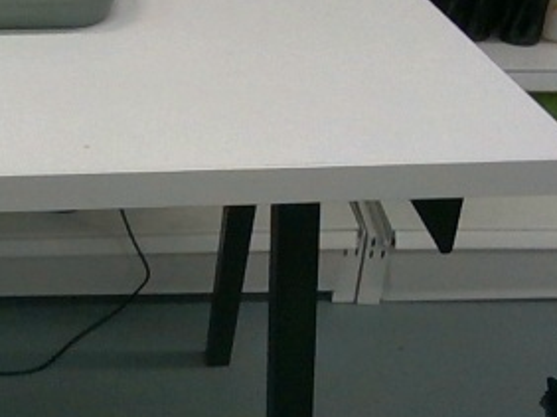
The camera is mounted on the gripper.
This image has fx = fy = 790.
camera distance difference the spot at pixel x=415, y=24 vs the spot at pixel x=374, y=91	4 inches
closer to viewer the spot at pixel x=16, y=172 vs the spot at pixel x=439, y=83	the spot at pixel x=16, y=172
viewer distance to the spot at pixel x=115, y=255	51 inches
sensor-to-spot at pixel x=336, y=166 distance	15 inches
3D dist the spot at pixel x=415, y=24 to the spot at pixel x=336, y=166	8 inches
the spot at pixel x=374, y=91–the spot at pixel x=273, y=331 distance	11 inches
depth to the spot at pixel x=273, y=331	27 inches
